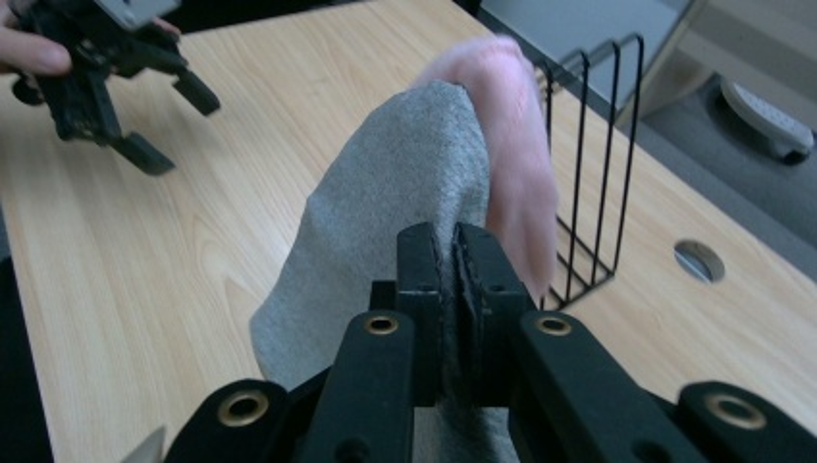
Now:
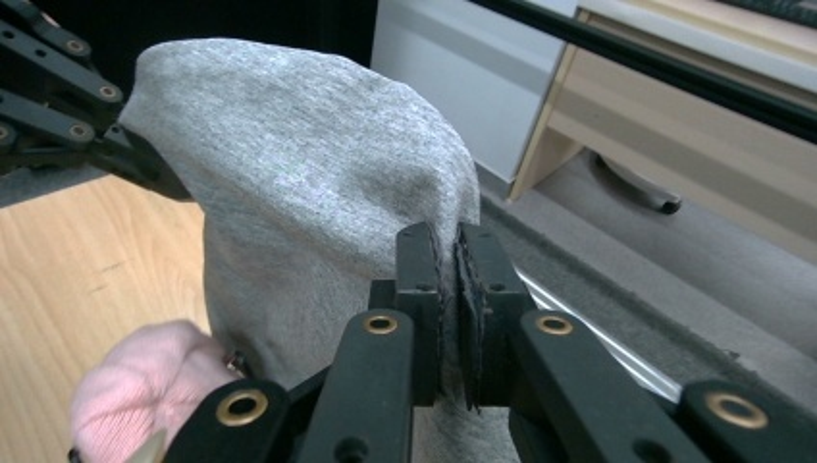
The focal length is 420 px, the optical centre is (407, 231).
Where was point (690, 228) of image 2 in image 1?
[813, 183]
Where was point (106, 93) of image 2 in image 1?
moved
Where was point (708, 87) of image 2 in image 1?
out of view
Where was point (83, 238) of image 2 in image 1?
[293, 56]
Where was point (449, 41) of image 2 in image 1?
out of view
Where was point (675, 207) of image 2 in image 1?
[800, 158]
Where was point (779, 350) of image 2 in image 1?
out of view
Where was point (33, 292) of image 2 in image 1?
[266, 88]
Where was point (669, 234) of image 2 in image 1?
[787, 186]
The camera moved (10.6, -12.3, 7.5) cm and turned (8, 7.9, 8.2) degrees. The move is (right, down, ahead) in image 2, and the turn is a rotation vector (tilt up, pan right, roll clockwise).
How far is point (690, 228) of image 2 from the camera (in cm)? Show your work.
In image 1: (813, 183)
Lens distortion: small
With the camera's turn undone = (813, 183) rotated by (-8, -7.9, -8.2) degrees = (704, 197)
Shift in y = 197 - 228 = -31 px
Pixels from centre = 197 - 231 = -34 px
Depth = (focal length * move down - pixels from centre * move ahead) / shift = (420 * (-12.3) - (-34) * 7.5) / (-31) = (-5166 - (-255)) / (-31) = -4911 / (-31) = 158.4 cm
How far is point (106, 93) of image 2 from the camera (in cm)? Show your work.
In image 1: it moved, so can't triangulate
Depth ≈ 17.6 cm
